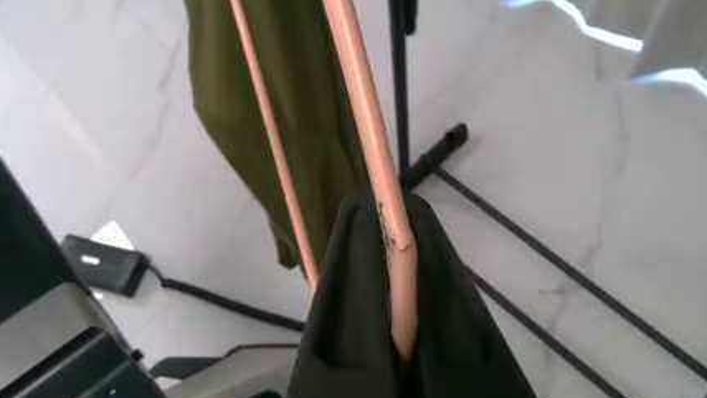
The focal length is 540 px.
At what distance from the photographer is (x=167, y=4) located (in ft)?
5.368

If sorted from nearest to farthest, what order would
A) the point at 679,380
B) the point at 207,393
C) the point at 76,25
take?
the point at 207,393, the point at 679,380, the point at 76,25

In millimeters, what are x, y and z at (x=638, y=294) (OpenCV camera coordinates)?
(566, 191, 1069)

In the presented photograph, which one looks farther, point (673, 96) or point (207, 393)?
point (673, 96)

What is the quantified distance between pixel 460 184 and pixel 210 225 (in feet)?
1.913

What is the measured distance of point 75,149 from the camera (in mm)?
1388

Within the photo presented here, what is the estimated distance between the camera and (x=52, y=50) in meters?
1.580

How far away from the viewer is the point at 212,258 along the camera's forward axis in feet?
3.932

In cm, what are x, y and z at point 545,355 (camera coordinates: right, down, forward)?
(36.9, 30.2, 102.6)

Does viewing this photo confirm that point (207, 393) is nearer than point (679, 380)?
Yes

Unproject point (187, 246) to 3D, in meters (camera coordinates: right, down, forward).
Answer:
(-0.383, 0.111, 1.218)

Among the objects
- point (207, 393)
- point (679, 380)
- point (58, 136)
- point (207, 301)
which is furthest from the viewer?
point (58, 136)

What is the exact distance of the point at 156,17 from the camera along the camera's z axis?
63.44 inches

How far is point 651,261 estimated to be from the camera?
43.33 inches

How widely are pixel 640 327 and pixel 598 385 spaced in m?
0.145

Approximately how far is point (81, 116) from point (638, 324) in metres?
1.434

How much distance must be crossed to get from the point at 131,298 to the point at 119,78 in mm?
676

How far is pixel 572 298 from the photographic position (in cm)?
107.5

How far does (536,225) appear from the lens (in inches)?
45.81

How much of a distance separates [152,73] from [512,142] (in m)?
0.992

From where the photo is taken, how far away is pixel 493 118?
131.3 centimetres

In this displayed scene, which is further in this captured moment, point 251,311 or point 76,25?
point 76,25

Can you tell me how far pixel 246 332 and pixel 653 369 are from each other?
791mm
